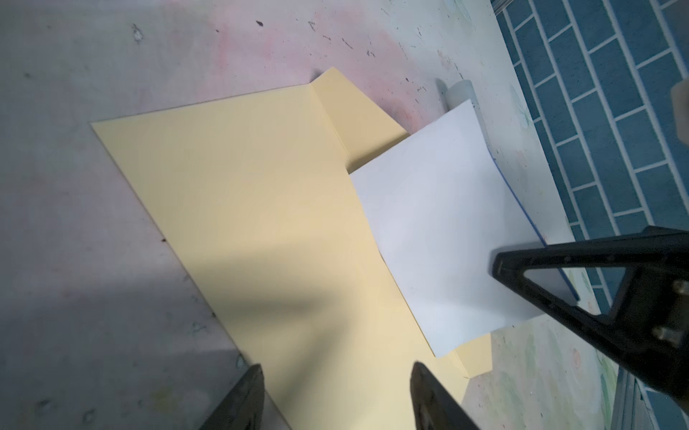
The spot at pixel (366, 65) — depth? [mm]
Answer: 193
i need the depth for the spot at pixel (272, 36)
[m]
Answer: 0.145
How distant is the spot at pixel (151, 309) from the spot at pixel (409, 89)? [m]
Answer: 0.244
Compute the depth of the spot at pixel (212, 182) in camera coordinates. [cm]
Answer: 10.7
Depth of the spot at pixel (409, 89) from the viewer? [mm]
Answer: 224
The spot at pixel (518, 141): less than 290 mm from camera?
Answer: no
